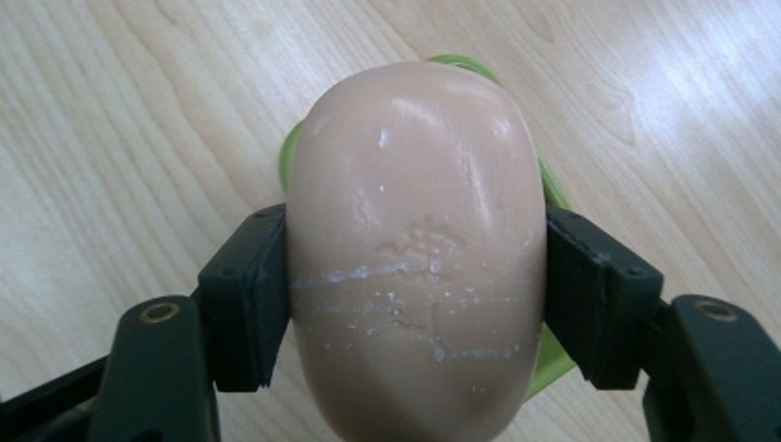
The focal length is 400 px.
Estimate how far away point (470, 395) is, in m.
0.079
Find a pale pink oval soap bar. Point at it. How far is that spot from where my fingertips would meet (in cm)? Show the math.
Where the fingertips would meet: at (421, 244), depth ≈ 11.2 cm
Pale pink oval soap bar: at (415, 207), depth ≈ 7.6 cm
Forward = object depth - fingertip depth = 7.6 - 11.2 = -3.6 cm
Right of the fingertips ≈ -0.4 cm
Down from the fingertips ≈ -0.9 cm
Distance = √(forward² + right² + down²) = √((-3.6)² + (-0.4)² + (-0.9)²) = 3.7 cm
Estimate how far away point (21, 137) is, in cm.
16.3
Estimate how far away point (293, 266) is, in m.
0.085
